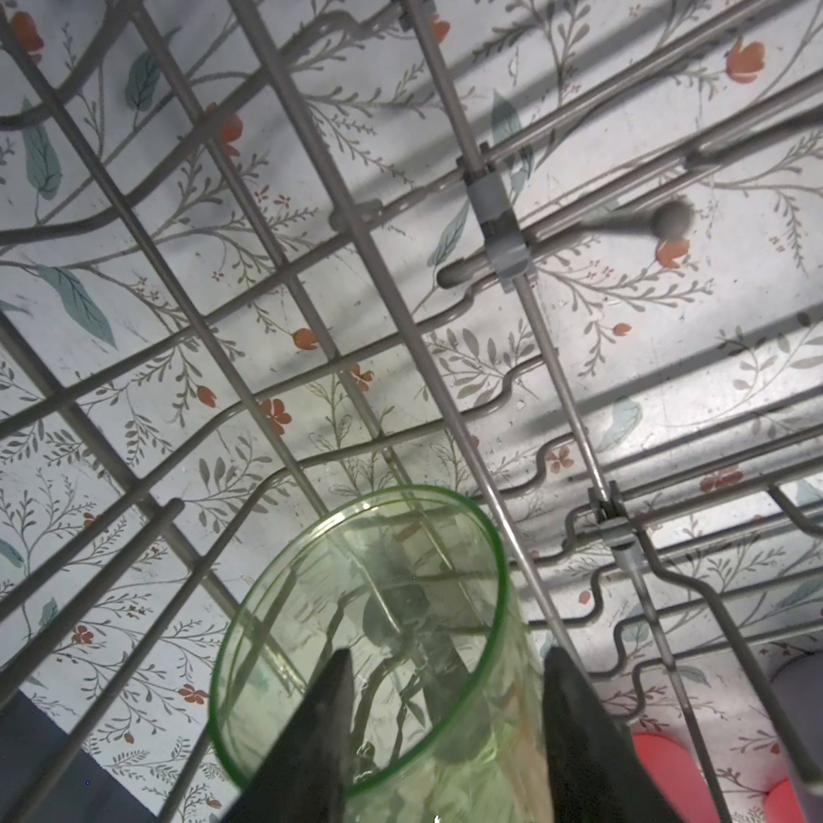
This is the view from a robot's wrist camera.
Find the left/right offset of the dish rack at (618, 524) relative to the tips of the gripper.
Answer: 6.0 cm to the right
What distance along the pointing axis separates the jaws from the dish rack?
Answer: 6.5 cm
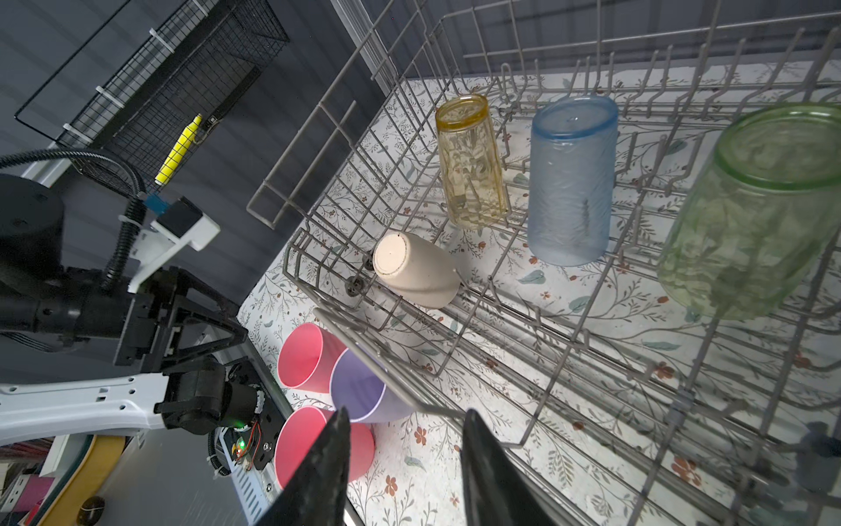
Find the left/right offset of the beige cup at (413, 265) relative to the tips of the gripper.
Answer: 0.4 cm to the right
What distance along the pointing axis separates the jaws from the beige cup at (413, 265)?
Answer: 21.4 cm
